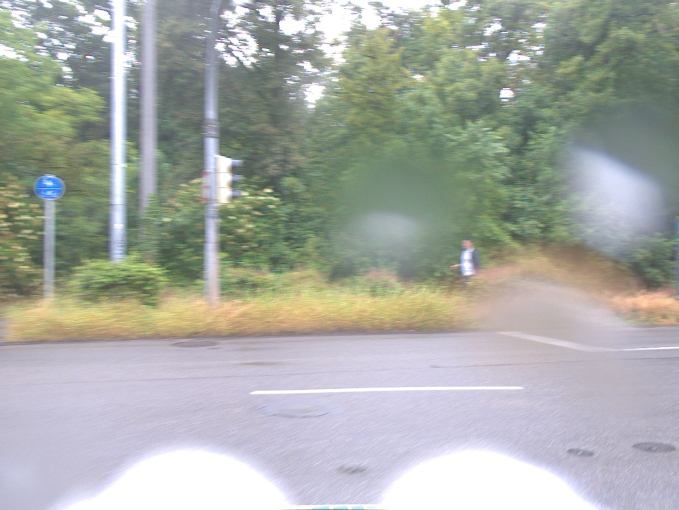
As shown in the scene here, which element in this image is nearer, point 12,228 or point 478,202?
point 12,228

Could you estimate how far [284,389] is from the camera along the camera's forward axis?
7.45 m

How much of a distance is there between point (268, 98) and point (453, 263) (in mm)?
8270

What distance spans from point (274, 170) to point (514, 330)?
11.4 m

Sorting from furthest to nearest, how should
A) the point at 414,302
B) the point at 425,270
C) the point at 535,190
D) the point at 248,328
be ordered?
the point at 535,190
the point at 425,270
the point at 414,302
the point at 248,328

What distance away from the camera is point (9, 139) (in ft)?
67.0

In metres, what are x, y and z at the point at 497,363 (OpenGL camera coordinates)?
(2.14, -1.40, -9.34)

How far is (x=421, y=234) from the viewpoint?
1905 centimetres

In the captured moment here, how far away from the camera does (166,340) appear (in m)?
11.9

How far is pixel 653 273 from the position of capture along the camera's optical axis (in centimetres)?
2238

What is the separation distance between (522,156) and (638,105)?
22.3ft

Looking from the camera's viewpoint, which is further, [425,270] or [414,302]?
[425,270]

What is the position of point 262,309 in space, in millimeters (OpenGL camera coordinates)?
(-1444, -961, -12772)

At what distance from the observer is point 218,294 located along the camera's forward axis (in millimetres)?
12892

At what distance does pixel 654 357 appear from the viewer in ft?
32.6

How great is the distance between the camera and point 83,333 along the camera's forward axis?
11.6 m

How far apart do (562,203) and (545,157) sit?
212 cm

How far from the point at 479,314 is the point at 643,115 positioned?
11.9 m

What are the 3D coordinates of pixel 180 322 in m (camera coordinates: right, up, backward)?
(-2.83, -1.14, -12.16)

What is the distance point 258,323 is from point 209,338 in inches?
36.9

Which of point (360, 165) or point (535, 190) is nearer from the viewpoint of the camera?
point (360, 165)

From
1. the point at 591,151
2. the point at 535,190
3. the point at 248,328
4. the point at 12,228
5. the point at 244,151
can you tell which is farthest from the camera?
the point at 244,151

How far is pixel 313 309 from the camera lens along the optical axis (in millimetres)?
13024
